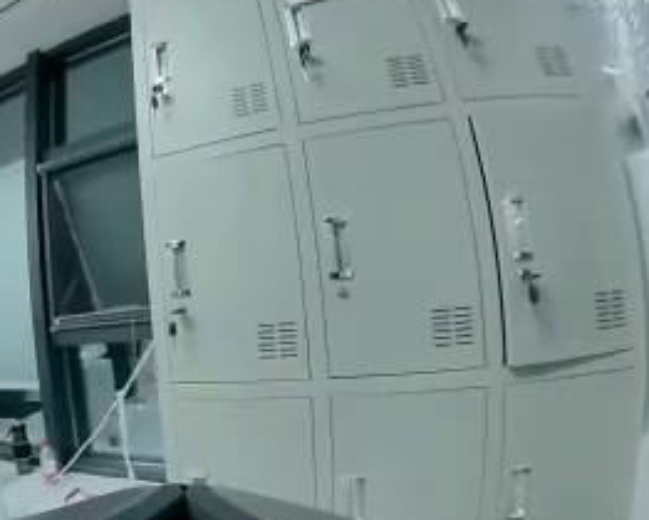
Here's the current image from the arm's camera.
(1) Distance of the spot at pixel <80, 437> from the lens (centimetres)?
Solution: ~140.3 centimetres
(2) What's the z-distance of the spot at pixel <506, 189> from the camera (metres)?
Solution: ~0.660 metres
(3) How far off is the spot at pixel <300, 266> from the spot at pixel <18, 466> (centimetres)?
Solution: ~178.8 centimetres
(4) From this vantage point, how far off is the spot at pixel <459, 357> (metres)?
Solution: ~0.633 metres
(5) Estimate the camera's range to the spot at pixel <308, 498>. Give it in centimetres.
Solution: ~60.8 centimetres
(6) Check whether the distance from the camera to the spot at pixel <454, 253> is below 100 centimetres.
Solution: yes
